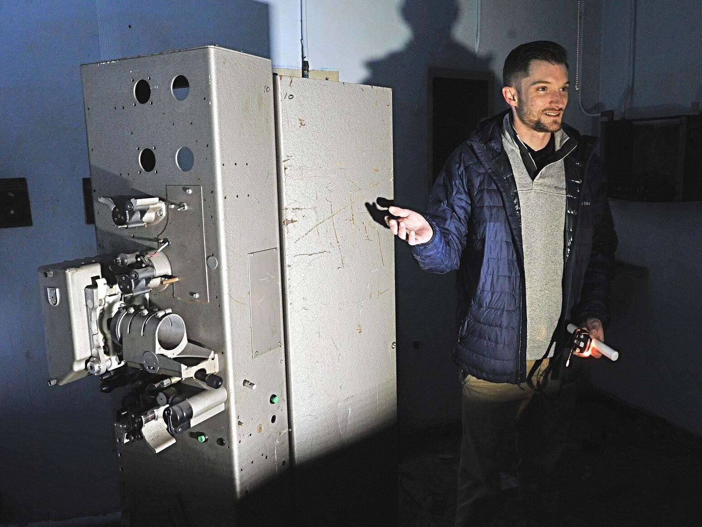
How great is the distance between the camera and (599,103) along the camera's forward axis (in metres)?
3.06

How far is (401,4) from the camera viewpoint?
252cm

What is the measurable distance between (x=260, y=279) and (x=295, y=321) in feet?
0.65

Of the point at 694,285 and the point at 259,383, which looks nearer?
the point at 259,383

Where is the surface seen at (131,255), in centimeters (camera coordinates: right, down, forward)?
(-52, -2, 140)

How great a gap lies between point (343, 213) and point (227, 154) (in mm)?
465

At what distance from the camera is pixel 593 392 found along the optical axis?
3200 mm

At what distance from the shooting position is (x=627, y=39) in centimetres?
288

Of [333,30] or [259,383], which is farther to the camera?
[333,30]

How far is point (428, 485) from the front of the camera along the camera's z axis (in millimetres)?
2603

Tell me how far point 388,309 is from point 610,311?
2.42 ft

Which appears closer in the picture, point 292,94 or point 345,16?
point 292,94

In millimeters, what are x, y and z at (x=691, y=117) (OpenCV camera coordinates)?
(1410, -603, 2448)

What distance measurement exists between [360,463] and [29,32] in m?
1.83

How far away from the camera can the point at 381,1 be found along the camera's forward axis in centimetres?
247

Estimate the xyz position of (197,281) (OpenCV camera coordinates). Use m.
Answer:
(-0.38, 0.04, 1.44)

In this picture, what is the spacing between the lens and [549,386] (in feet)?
6.30

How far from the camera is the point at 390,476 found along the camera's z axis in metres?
2.02

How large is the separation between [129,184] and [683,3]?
246 centimetres

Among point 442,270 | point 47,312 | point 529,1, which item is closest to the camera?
point 47,312

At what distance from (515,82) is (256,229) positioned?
0.97m

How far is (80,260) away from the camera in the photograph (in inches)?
55.9

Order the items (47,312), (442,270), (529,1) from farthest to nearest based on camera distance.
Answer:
(529,1) → (442,270) → (47,312)
